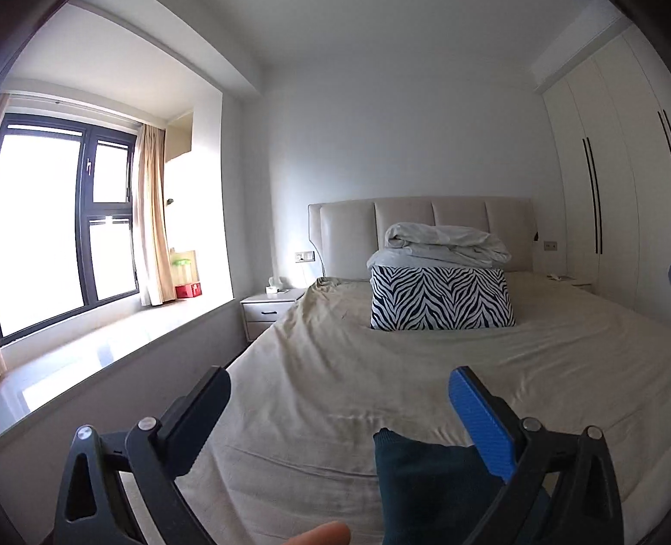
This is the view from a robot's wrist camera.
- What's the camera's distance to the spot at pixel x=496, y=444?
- approx. 58 millimeters
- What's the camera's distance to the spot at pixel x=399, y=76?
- approx. 1763 millimeters
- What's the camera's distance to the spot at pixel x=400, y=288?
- approx. 959 millimeters
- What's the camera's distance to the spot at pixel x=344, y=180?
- approx. 1956 millimeters
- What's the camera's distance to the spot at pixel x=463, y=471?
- approx. 270 millimeters
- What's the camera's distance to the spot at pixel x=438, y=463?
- approx. 299 millimeters
